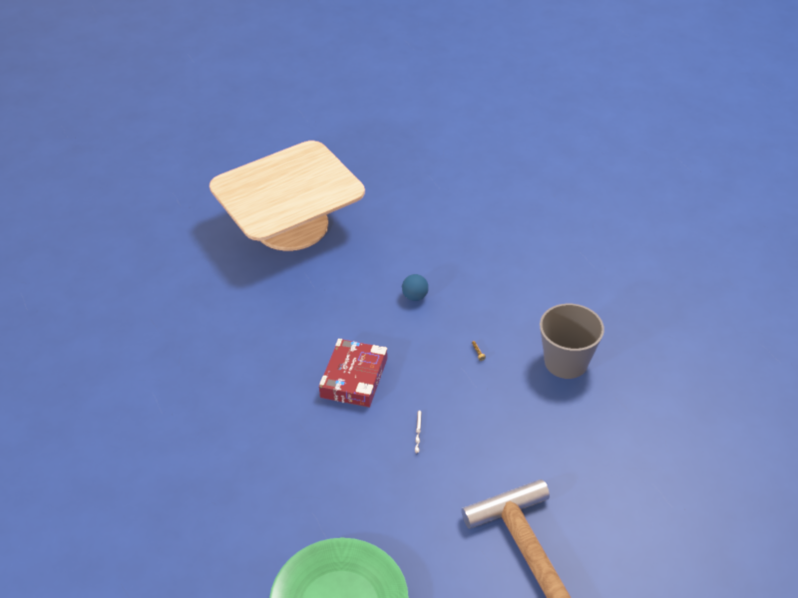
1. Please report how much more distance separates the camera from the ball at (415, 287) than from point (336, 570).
0.29 m
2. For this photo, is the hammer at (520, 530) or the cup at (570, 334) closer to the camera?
The hammer
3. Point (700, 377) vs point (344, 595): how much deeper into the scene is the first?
0.23 m
